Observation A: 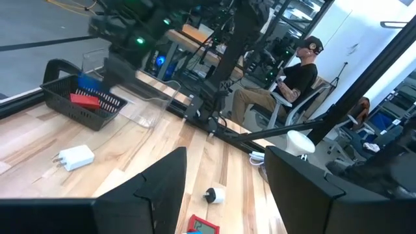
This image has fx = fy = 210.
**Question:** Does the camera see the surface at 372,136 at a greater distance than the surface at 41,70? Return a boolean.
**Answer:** True

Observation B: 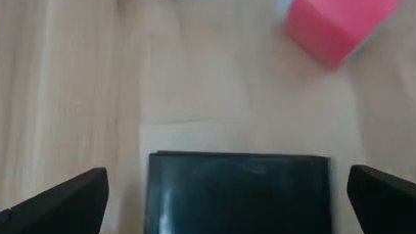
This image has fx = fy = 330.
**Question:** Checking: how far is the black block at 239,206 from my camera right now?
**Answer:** 0.11 metres.

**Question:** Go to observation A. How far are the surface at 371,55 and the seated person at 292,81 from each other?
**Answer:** 2.71 metres.

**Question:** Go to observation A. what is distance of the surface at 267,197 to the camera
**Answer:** 0.62 metres.

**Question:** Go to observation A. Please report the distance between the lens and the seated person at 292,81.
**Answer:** 2.27 metres.

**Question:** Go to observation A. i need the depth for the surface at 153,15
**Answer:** 0.38 metres.

